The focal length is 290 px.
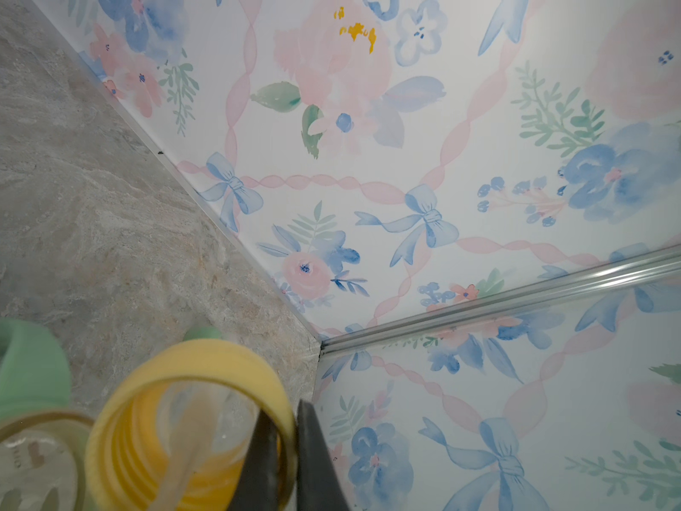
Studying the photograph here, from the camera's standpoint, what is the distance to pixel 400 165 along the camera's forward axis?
0.552 metres

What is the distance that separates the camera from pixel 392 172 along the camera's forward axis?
561 millimetres

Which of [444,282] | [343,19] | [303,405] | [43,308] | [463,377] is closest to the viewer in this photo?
[303,405]

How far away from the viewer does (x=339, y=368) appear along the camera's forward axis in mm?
801

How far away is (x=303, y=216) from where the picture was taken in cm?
62.5

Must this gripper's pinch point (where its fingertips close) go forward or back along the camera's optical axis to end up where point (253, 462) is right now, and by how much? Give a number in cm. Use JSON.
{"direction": "back", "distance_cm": 2.8}

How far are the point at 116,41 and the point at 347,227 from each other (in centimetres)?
53.1

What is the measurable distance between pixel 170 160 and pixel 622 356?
88.5cm

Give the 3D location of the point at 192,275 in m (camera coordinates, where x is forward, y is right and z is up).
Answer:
(0.499, -0.279, -0.035)

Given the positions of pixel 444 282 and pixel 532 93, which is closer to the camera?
pixel 532 93

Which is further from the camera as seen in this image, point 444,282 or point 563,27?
point 444,282

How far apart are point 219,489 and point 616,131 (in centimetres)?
66.3

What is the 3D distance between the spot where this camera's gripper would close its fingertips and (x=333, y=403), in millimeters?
707

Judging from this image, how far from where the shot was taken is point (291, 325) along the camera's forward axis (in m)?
0.720

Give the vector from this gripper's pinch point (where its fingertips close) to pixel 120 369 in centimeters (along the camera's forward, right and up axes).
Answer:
(25.4, -28.6, -9.5)

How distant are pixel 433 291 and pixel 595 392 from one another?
0.968 feet

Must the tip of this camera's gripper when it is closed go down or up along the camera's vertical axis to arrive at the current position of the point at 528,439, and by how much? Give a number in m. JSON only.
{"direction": "down", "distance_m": 0.230}

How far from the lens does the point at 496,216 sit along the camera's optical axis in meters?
0.602

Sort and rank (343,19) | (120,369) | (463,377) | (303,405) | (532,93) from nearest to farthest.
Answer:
(303,405), (120,369), (343,19), (532,93), (463,377)

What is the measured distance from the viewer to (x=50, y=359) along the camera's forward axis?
94mm

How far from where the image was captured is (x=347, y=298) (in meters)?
0.759

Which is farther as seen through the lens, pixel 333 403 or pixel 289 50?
pixel 333 403

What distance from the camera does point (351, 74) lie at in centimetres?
46.9

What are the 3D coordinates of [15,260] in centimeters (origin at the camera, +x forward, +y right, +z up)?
(28.3, -38.6, -0.5)

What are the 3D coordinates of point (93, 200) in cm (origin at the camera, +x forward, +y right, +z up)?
(38.2, -37.6, 7.8)

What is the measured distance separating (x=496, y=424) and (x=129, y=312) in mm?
641

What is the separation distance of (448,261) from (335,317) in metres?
0.319
